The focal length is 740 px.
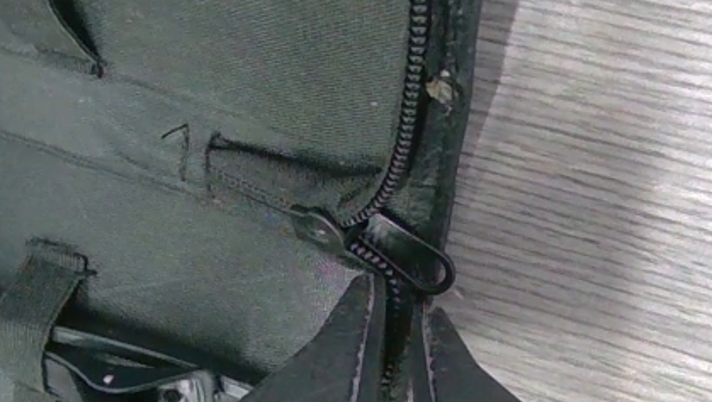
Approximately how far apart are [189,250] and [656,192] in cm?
9.7

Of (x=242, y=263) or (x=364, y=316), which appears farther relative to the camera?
(x=242, y=263)

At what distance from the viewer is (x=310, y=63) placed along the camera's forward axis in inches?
5.51

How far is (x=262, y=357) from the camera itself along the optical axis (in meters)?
0.162

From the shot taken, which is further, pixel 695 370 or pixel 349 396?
pixel 695 370

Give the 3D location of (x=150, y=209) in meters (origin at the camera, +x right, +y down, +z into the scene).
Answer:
(-0.044, 0.002, 0.164)

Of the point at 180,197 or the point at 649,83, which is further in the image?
the point at 180,197

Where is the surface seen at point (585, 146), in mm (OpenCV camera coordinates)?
(42, -10, 131)

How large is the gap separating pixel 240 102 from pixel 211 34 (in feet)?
0.047

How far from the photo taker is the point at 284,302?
0.511 feet

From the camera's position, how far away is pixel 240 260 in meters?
0.158

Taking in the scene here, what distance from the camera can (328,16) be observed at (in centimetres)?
13.6

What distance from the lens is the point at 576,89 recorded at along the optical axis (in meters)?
0.130

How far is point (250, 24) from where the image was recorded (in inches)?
5.65

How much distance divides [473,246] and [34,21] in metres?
0.105

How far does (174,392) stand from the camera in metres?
0.170

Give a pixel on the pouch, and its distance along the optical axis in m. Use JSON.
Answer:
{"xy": [204, 29], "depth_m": 0.148}
